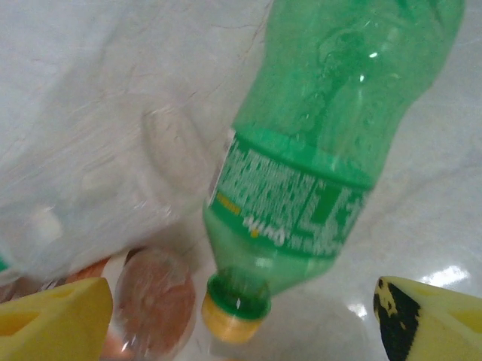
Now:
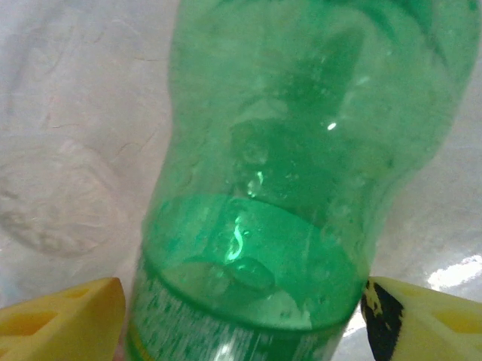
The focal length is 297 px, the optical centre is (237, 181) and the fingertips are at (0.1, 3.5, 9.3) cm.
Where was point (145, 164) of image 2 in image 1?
[210, 107]
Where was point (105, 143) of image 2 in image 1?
[178, 90]
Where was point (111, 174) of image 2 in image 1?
[181, 114]
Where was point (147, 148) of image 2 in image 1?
[214, 95]
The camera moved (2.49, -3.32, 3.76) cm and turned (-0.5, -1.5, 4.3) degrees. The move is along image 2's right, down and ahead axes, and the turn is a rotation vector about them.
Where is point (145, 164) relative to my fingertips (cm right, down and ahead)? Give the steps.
Match in image 1: (210, 107)
Lens distortion: small
Without the rotation = (210, 107) rotated by (0.5, 1.5, -4.3) degrees = (212, 106)
Shift in x = 212 - 145 = 67 px
Pixels from centre = 212 - 237 = -25 px
Depth = (focal length * move right - pixels from centre * move ahead) / shift = (297 * 2.49 - (-25) * 3.76) / 67 = (739.53 - (-94)) / 67 = 833.53 / 67 = 12.4 cm
Right of the camera = (x - centre x) * depth / focal length = (145 - 237) * 12.4 / 297 = -3.8 cm
Down from the camera = (y - centre y) * depth / focal length = (164 - 181) * 12.4 / 297 = -0.7 cm
From the fingertips = (right, down, depth) - fingertips = (-3.8, -0.7, 12.4) - (0.1, 3.5, 9.3) = (-3.9, -4.2, 3.1) cm
Between the fingers? no
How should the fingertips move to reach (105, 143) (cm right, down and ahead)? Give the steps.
Match in image 1: (178, 90)
Lens distortion: small
Without the rotation = (178, 90) rotated by (0.5, 1.5, -4.3) degrees = (179, 92)
Shift in x = 179 - 105 = 74 px
Pixels from centre = 179 - 237 = -58 px
Depth = (focal length * move right - pixels from centre * move ahead) / shift = (297 * 2.49 - (-58) * 3.76) / 74 = (739.53 - (-218.08)) / 74 = 957.61 / 74 = 12.9 cm
Right of the camera = (x - centre x) * depth / focal length = (105 - 237) * 12.9 / 297 = -5.7 cm
Down from the camera = (y - centre y) * depth / focal length = (143 - 181) * 12.9 / 297 = -1.7 cm
From the fingertips = (right, down, depth) - fingertips = (-5.7, -1.7, 12.9) - (0.1, 3.5, 9.3) = (-5.8, -5.2, 3.6) cm
Between the fingers? no
